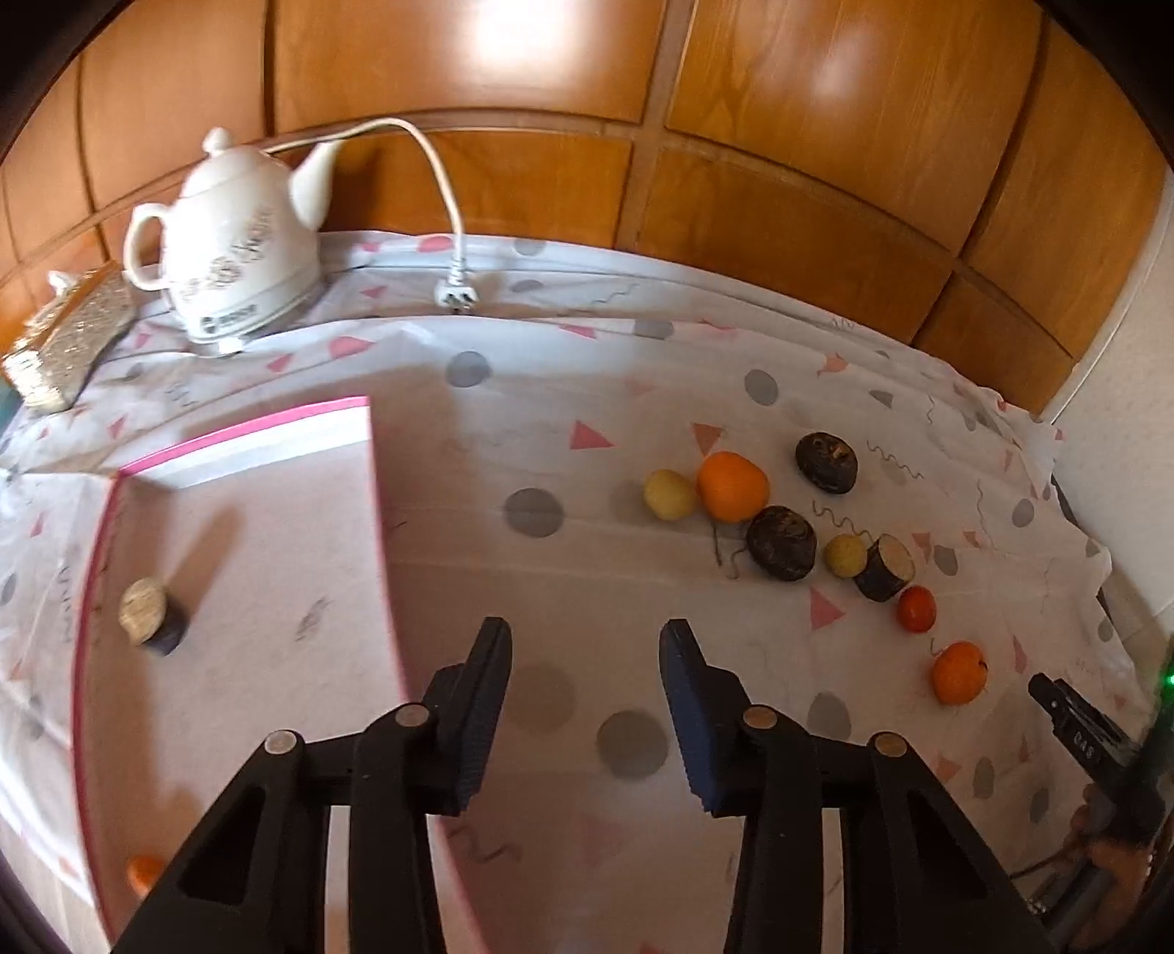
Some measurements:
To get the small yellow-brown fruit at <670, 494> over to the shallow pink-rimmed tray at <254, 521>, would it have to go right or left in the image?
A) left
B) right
A
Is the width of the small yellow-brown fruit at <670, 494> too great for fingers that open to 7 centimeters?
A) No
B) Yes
A
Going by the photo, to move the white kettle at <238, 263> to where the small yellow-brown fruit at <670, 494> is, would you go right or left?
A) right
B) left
A
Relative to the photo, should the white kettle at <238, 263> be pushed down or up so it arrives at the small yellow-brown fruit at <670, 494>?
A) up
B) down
B
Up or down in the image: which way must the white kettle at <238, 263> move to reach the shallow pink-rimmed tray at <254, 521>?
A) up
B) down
B
